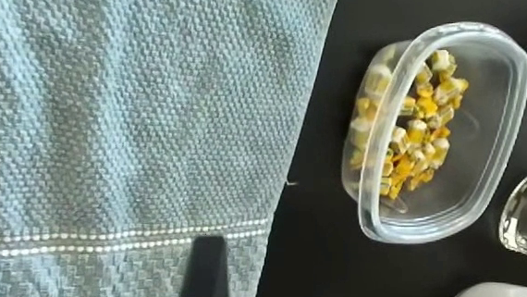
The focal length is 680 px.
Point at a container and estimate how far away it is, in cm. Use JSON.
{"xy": [434, 210], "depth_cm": 56.9}
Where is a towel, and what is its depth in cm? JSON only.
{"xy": [6, 43], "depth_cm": 32.8}
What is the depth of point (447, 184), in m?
0.585
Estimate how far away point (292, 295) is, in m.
0.541
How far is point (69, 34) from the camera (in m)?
0.347
